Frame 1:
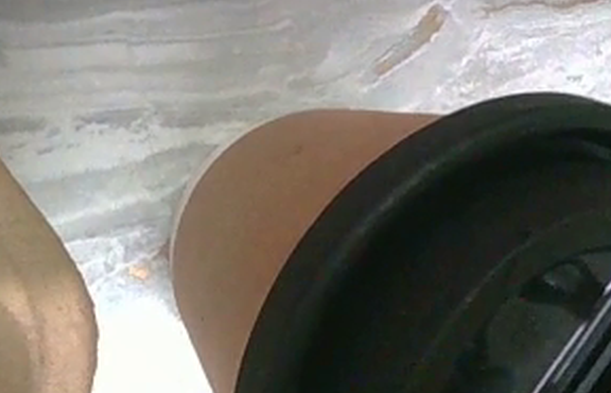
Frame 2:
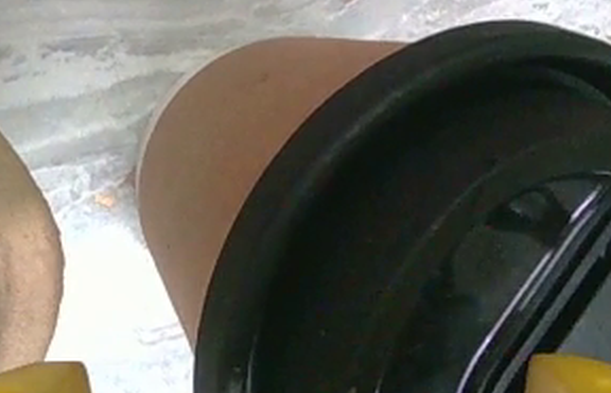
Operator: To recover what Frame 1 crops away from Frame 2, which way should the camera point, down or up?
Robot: down
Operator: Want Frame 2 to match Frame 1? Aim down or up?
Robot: up
